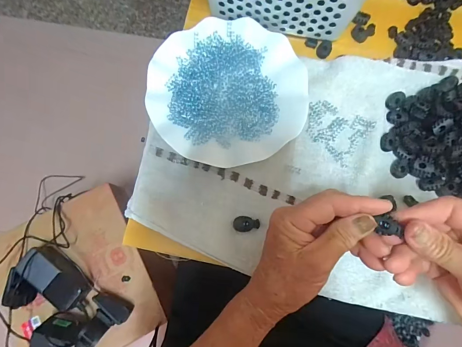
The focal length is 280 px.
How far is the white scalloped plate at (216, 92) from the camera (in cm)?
33.1
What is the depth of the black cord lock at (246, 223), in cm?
30.7
